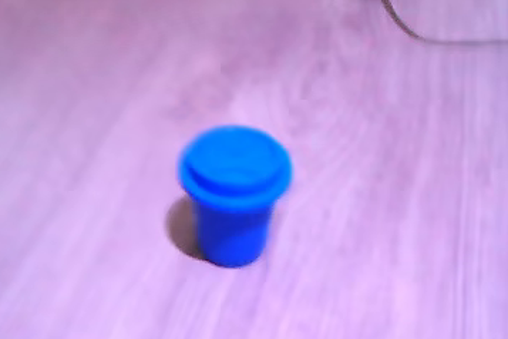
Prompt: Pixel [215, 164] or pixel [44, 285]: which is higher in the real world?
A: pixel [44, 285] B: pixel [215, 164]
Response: B

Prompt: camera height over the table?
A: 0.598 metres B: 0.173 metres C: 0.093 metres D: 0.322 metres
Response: B

